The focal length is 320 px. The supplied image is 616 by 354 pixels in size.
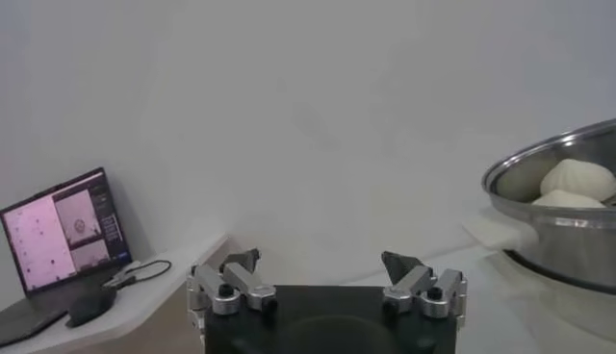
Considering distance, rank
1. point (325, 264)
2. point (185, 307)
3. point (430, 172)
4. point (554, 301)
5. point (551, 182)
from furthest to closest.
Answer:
point (185, 307) → point (325, 264) → point (430, 172) → point (551, 182) → point (554, 301)

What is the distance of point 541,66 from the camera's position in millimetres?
595

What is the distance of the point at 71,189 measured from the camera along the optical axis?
815mm

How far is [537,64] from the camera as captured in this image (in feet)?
1.954

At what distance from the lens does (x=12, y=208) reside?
2.844 feet

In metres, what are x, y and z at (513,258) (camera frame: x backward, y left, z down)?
(-0.336, -0.219, 0.085)

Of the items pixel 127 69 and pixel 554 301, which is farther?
pixel 127 69

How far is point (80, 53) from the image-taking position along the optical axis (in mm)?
777

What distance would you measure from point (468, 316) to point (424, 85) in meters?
0.432

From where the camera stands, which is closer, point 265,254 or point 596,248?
point 596,248

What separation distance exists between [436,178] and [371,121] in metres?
0.182

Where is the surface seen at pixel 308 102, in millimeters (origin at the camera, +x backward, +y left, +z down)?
(-690, 2, -165)

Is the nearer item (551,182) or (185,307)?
(551,182)

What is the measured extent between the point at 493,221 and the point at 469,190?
356mm

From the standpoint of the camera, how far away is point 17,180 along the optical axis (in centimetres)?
87.4

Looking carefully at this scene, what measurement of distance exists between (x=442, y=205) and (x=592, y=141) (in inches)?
11.42

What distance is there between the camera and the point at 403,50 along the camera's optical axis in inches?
25.08

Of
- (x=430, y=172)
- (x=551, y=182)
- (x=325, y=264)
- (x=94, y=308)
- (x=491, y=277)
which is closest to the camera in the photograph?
(x=491, y=277)

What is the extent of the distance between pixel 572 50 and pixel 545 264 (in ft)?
1.653

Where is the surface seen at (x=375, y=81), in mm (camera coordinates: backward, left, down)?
(-657, -138, -202)

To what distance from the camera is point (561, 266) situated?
277mm

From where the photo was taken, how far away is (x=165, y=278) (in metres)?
0.581

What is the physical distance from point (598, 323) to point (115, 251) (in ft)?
2.984
